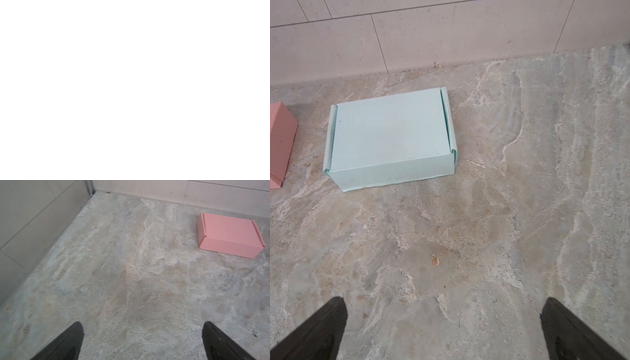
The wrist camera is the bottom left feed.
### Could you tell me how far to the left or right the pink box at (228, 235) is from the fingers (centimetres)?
24.0 right

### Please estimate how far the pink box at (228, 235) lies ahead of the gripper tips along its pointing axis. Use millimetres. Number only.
262

